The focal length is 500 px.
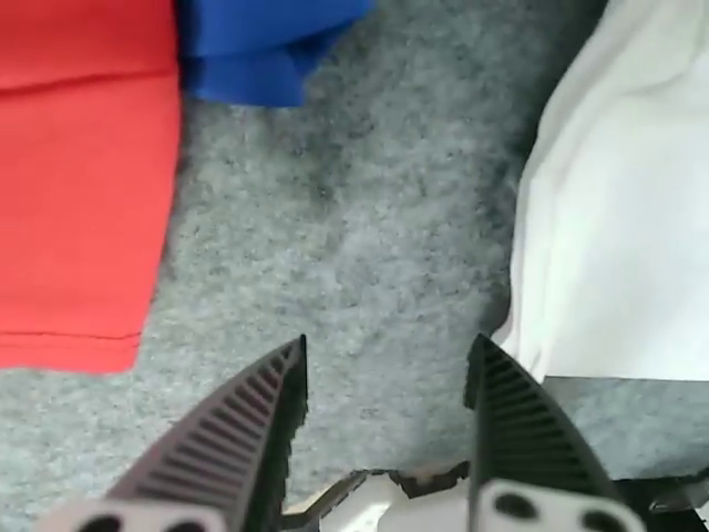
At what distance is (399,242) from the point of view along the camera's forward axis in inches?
5.93

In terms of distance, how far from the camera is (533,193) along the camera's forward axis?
14.3 cm

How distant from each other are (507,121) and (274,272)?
0.079 meters

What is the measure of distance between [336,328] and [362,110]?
2.99 inches

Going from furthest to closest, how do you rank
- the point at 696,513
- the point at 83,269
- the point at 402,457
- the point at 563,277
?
the point at 696,513 > the point at 402,457 > the point at 563,277 > the point at 83,269

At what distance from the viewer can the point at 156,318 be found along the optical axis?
16.0 cm

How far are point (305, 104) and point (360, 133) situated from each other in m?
0.016

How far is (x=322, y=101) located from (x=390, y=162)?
0.025 m

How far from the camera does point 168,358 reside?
0.563 feet

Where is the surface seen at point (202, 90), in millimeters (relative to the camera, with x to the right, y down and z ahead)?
(-27, -32, 92)

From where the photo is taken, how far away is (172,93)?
0.079 metres

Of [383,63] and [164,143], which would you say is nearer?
[164,143]

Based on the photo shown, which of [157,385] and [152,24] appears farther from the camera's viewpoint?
[157,385]

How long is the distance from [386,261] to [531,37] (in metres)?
0.071

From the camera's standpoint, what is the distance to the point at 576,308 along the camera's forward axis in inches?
7.09

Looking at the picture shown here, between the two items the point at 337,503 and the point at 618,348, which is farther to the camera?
the point at 337,503

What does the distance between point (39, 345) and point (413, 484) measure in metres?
0.177

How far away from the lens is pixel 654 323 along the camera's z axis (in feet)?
0.635

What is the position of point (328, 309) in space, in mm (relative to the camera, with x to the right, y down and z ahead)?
(-8, 14, 165)

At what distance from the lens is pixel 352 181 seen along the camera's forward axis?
0.137 m

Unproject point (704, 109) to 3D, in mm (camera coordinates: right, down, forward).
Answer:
(97, -43, 137)

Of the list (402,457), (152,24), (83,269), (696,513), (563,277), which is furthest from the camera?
(696,513)

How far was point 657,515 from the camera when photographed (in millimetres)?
303
